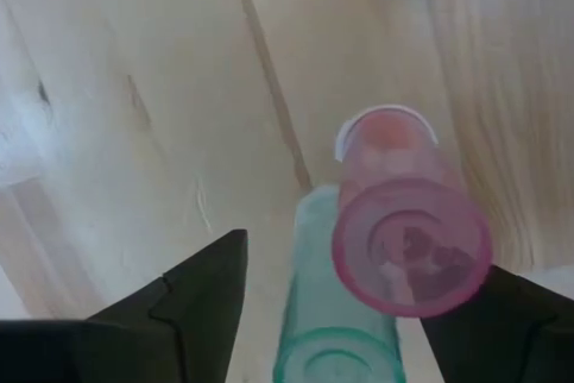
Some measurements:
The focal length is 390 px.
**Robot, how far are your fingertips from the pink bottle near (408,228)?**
5.6 cm

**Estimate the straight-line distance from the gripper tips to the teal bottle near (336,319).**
4.3 cm

